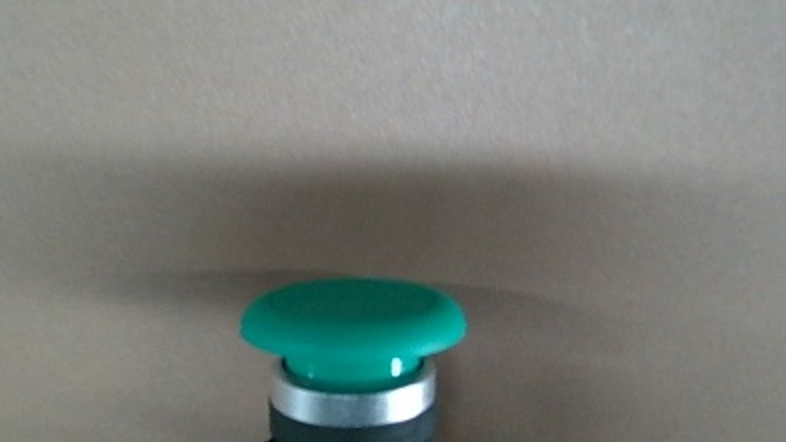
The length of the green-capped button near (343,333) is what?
41 millimeters
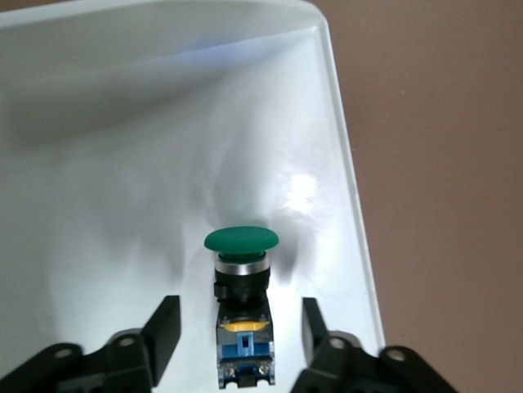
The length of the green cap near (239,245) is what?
41 millimeters
